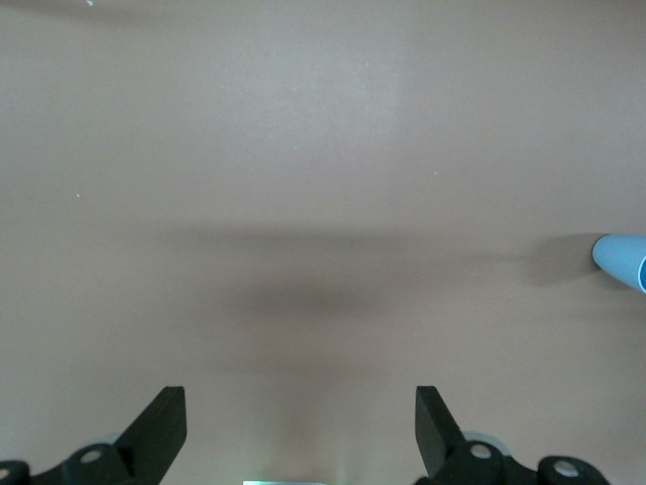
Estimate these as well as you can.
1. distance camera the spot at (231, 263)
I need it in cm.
The spot at (231, 263) sits 58.3 cm from the camera.
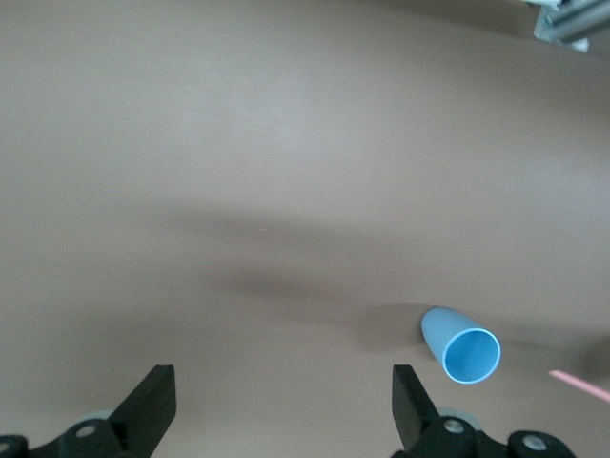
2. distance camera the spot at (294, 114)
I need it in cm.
The spot at (294, 114) sits 49.2 cm from the camera.
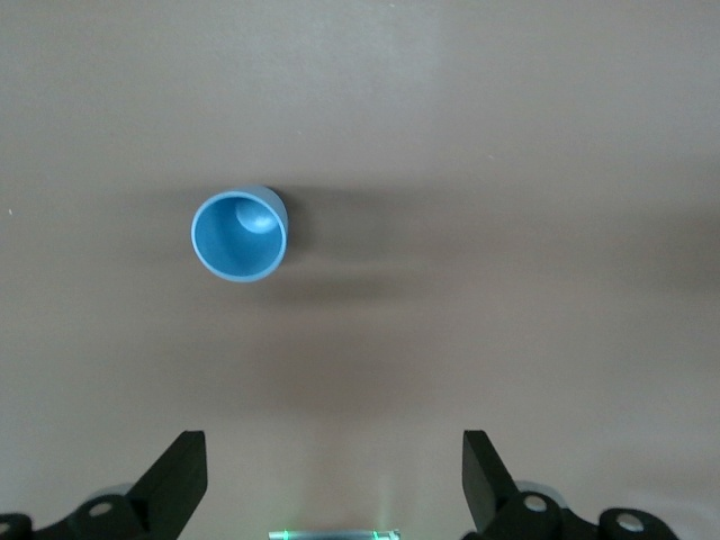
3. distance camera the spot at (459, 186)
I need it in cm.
The spot at (459, 186) sits 47.1 cm from the camera.
